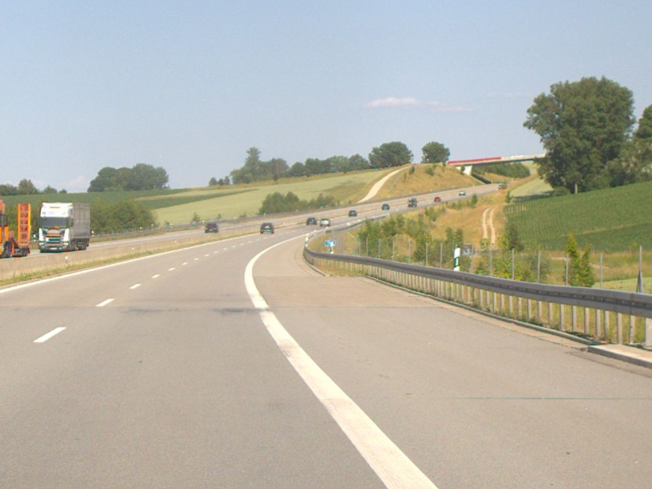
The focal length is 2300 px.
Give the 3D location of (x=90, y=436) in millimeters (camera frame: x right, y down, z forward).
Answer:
(-1806, 1466, 17608)

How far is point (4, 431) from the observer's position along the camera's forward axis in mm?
18029

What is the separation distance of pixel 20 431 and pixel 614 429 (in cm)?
476

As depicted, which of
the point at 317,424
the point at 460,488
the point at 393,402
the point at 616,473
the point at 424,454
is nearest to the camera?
the point at 460,488

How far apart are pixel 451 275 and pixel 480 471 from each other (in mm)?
47561

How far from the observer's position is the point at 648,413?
67.6ft

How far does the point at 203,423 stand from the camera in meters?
19.0

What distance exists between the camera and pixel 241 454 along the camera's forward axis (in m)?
16.4

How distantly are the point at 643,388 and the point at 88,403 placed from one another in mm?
6093

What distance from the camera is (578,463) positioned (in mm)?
15880

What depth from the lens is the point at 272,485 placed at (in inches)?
564

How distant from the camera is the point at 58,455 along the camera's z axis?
16160mm

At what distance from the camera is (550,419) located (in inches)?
771

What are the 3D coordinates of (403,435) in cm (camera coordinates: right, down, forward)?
(59, 147, 1779)

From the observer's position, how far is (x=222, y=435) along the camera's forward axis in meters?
17.8

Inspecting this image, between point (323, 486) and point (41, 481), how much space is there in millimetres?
1778

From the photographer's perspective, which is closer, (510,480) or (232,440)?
(510,480)

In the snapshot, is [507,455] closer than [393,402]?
Yes

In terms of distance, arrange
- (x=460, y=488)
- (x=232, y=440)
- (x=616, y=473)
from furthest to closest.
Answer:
(x=232, y=440), (x=616, y=473), (x=460, y=488)

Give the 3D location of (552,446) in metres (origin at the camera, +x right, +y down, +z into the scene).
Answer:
(1.68, 1.49, 17.21)

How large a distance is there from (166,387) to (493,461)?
8.22 m

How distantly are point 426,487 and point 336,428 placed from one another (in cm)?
446

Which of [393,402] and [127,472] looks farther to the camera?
[393,402]
